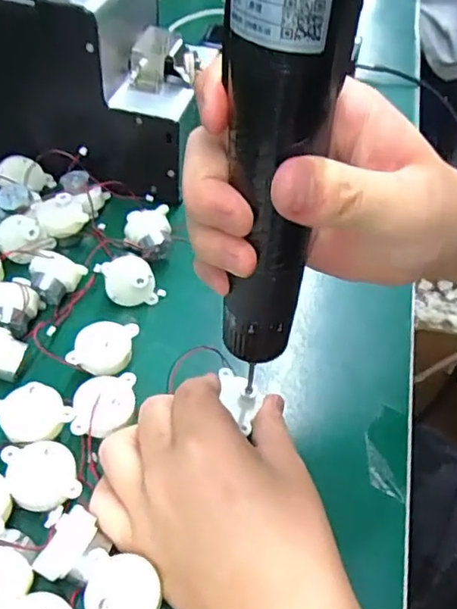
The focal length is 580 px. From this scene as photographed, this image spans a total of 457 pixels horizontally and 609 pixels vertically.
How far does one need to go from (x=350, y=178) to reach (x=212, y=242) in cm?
6.0

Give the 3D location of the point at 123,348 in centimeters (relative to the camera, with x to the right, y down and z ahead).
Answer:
(-6.2, 2.6, 34.6)

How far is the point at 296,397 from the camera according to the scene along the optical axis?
0.359 metres

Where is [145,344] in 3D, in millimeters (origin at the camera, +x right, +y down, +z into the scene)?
(-54, 26, 382)

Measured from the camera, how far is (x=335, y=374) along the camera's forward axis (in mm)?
368

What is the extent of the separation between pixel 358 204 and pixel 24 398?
209 mm

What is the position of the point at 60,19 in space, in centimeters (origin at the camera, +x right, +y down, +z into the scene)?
(-10.8, -18.4, 37.6)

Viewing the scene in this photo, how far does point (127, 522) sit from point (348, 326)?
0.638 feet

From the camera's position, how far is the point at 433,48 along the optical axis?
1.167m

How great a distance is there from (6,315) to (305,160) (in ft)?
0.772

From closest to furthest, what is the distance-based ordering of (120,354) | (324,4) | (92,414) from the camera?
1. (324,4)
2. (92,414)
3. (120,354)

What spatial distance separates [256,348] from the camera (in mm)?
271

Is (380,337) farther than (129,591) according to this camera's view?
Yes

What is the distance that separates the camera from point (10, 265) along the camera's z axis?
1.304ft

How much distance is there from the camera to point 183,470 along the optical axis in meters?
0.252

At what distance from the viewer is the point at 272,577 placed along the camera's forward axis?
9.19 inches

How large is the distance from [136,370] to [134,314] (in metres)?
0.043

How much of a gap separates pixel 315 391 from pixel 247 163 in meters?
0.185

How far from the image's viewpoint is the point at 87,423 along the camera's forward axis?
310mm

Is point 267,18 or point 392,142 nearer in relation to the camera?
point 267,18

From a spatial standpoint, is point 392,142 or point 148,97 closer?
point 392,142

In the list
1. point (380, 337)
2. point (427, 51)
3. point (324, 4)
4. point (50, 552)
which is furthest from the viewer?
point (427, 51)

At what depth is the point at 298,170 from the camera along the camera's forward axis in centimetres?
19.0
